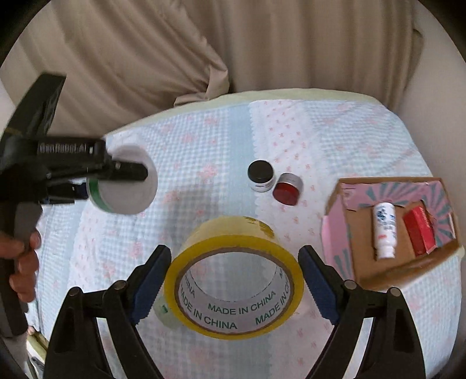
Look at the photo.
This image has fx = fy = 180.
Filling the blank in 'the white bottle at (384, 211) is to the ___ of the yellow tape roll at (254, 316)', which word makes it true, right or left? Answer in JSON.
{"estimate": "right"}
With x counting up from the image's left edge, would assigning the white bottle at (384, 211)'s x to the yellow tape roll at (254, 316) by mistake give an x that is too large or too small? Answer in JSON.
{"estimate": "too large"}
With y measured upward from the image's bottom edge, which of the yellow tape roll at (254, 316) or the black-lidded white jar at (261, 175) comes first when sorting by y ascending? Answer in JSON.
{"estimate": "the yellow tape roll"}
With a depth crop keeping only points closer than some threshold, which of the yellow tape roll at (254, 316) or the white bottle at (384, 211) could be kept while the other is removed? Answer in JSON.
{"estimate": "the yellow tape roll"}
